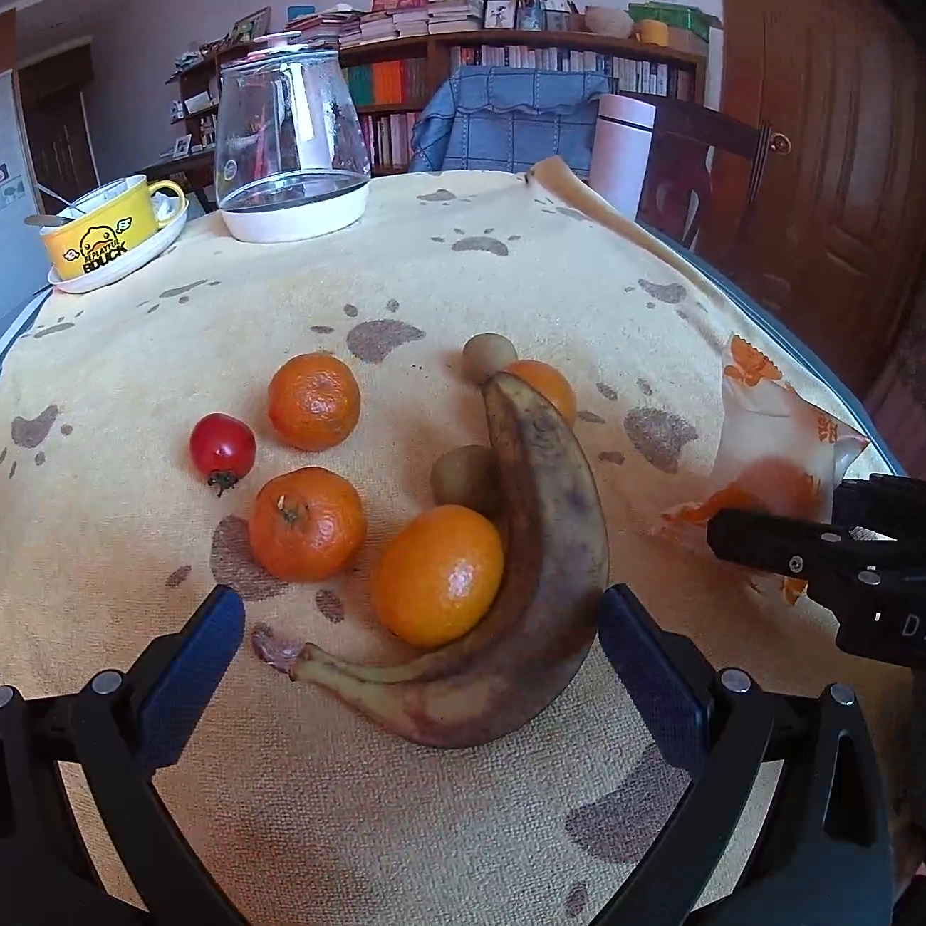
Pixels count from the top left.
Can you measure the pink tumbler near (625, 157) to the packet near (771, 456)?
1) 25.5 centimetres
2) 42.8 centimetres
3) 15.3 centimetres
2
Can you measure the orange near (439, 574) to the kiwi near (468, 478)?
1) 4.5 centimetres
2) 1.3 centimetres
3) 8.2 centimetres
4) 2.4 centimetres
1
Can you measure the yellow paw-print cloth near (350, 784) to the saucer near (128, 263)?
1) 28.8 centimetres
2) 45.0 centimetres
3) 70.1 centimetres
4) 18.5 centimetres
2
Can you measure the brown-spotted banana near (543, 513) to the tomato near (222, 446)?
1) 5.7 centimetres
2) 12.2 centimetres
2
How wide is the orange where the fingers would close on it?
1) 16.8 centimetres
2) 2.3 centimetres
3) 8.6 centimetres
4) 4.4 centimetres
4
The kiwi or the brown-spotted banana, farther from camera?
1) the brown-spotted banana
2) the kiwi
2
